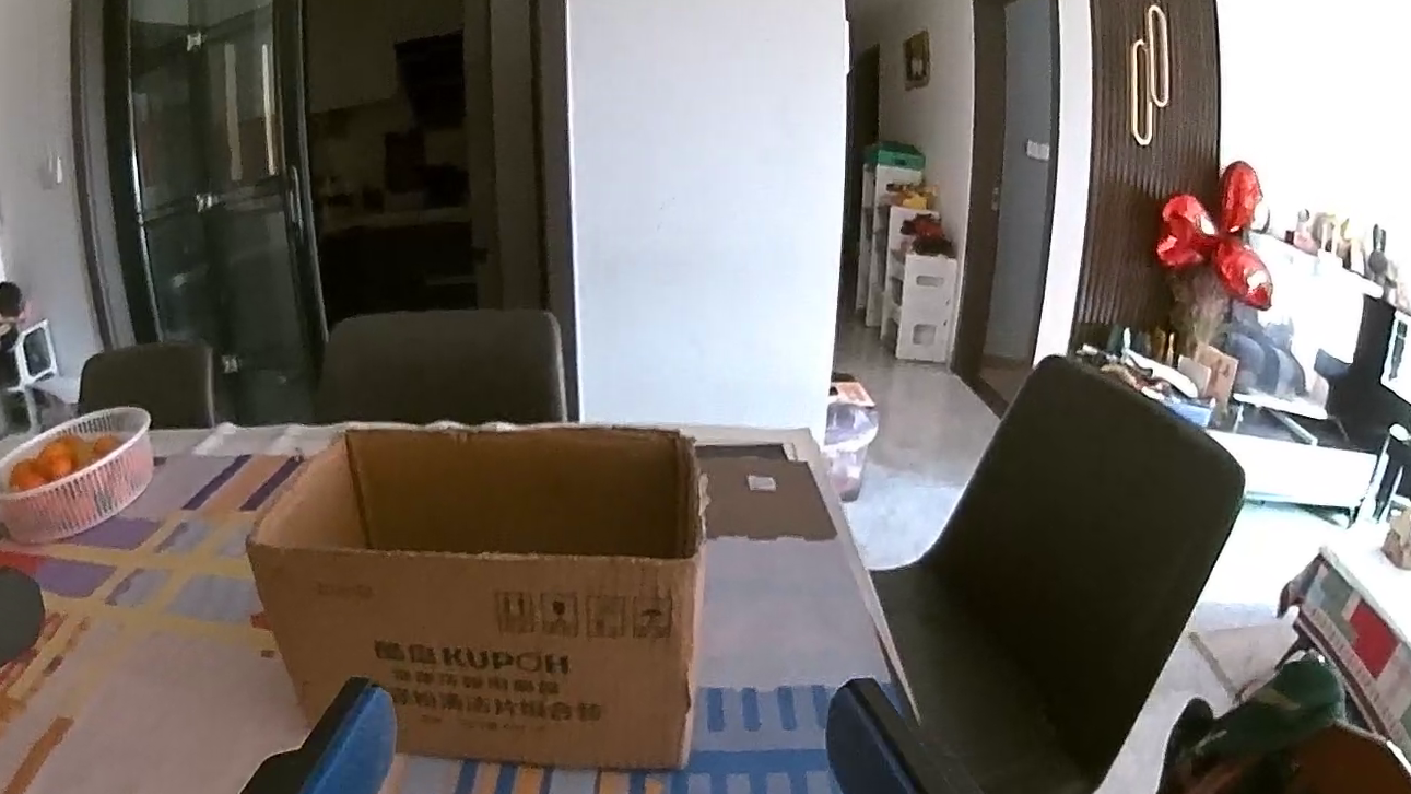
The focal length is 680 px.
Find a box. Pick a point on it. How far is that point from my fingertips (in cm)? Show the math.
Where the fingertips would meet: pixel (616, 684), depth ≈ 12.9 cm
Box: pixel (513, 582), depth ≈ 30.0 cm
Ahead = object depth − fingertip depth = 30.0 − 12.9 = 17.1 cm
Right of the fingertips ≈ -4.5 cm
Down from the fingertips ≈ 0.1 cm
Straight-line distance = √(ahead² + right² + down²) = √(17.1² + (-4.5)² + 0.1²) = 17.7 cm
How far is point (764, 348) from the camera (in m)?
1.49
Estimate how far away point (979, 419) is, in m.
2.71
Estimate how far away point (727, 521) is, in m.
0.61
